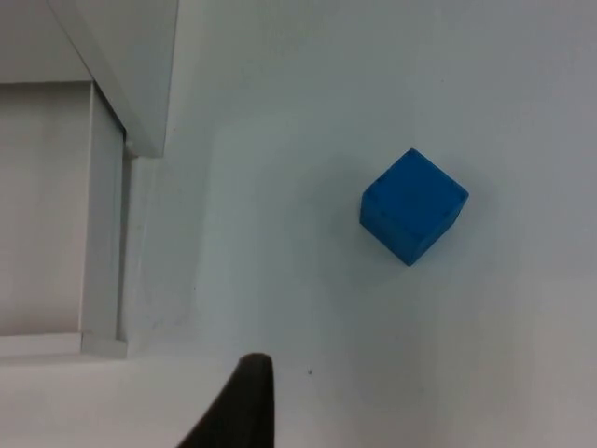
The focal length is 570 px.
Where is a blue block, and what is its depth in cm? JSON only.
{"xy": [409, 207], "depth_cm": 35.6}
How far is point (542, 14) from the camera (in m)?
0.471
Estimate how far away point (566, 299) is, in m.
0.381
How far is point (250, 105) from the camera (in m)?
0.451
